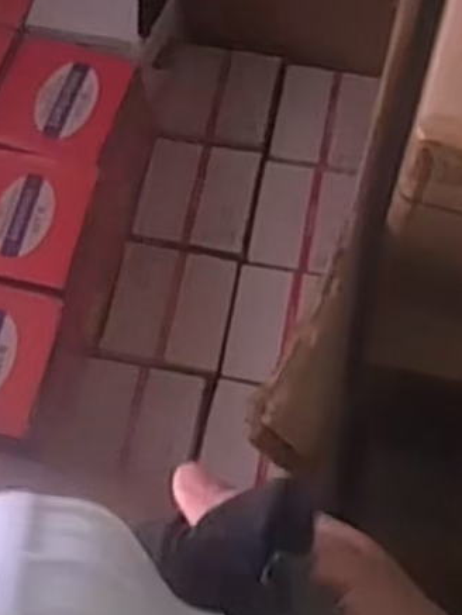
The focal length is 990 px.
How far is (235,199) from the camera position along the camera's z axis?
1.043 metres

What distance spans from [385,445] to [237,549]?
2.342 ft

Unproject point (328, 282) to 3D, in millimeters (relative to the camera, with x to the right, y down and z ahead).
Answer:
(65, -18, 663)

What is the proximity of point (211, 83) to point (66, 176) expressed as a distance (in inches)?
10.71

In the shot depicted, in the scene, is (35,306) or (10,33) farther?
(10,33)

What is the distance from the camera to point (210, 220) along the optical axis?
3.381ft

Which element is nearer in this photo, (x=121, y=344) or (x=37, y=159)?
(x=37, y=159)

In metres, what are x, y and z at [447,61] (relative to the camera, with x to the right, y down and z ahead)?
(0.132, -0.150, 0.595)

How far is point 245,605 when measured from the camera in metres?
0.314

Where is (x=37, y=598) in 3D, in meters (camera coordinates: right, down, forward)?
(-0.051, 0.075, 0.267)

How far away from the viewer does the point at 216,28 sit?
1.065 m

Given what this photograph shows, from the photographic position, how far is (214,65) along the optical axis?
1085mm

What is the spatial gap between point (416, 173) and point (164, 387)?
43.0 centimetres

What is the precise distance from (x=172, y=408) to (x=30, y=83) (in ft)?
1.109

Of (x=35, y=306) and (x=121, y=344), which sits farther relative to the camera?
(x=121, y=344)

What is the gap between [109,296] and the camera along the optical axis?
3.228ft

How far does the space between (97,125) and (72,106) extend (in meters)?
0.032

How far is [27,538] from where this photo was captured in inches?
10.97

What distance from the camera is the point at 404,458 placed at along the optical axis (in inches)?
39.74

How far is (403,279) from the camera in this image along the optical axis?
84.7 centimetres

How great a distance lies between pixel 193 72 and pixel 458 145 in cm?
55.8
